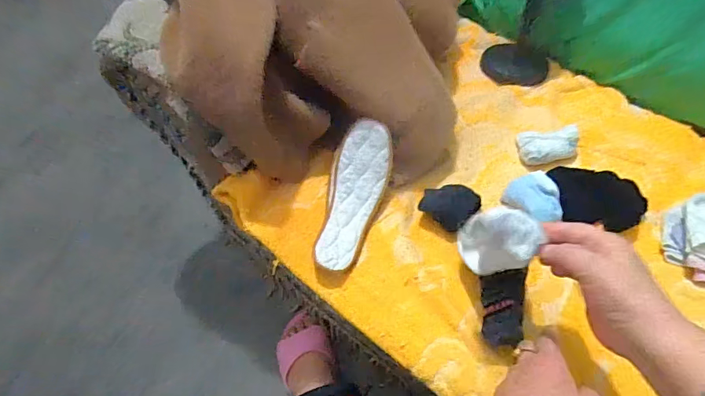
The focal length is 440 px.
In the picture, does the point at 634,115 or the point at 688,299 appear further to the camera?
the point at 634,115

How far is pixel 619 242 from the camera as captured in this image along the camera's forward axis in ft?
1.171

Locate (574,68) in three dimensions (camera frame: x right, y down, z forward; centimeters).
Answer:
(36.6, -21.4, 72.9)

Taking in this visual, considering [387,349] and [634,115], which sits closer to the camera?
[387,349]

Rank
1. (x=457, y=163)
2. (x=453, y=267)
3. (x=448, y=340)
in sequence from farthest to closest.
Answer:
(x=457, y=163)
(x=453, y=267)
(x=448, y=340)

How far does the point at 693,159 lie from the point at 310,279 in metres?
0.558

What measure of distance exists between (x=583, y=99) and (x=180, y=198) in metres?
0.955

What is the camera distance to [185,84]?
1.649ft

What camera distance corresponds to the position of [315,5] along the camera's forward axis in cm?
52.3

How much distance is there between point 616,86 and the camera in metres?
0.711

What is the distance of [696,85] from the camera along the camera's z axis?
0.656 meters

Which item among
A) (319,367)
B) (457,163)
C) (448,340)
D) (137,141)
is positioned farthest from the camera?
(137,141)

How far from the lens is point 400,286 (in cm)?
54.0

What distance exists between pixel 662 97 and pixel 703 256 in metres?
0.301

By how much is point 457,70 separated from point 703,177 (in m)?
0.382

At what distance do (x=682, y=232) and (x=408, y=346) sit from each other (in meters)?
0.359

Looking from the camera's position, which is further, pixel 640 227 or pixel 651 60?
pixel 651 60

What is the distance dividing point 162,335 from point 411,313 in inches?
29.53

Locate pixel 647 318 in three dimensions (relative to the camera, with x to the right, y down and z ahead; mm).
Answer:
(211, 87, 317)

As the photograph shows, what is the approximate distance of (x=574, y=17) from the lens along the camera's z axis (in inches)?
27.51

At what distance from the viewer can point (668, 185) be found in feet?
1.957

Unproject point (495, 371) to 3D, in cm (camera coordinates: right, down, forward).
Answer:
(15.2, 18.4, 47.1)

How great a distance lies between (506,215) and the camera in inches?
15.25
